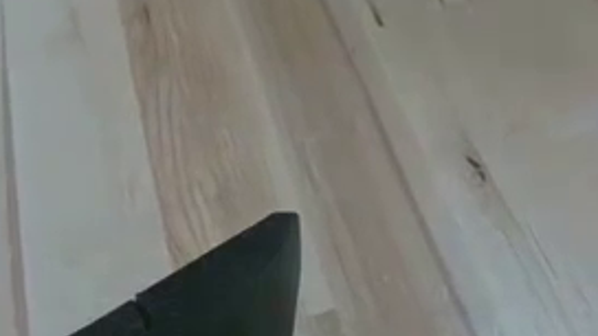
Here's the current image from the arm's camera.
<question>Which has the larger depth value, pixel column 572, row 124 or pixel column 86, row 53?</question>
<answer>pixel column 86, row 53</answer>
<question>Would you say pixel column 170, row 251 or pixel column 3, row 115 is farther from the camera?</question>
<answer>pixel column 3, row 115</answer>
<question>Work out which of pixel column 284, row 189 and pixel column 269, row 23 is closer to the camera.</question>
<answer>pixel column 284, row 189</answer>
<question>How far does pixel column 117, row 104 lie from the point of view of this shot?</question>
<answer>26 cm</answer>
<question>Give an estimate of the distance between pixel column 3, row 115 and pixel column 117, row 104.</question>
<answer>4 cm</answer>
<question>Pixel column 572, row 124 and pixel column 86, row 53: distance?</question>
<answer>18 cm</answer>
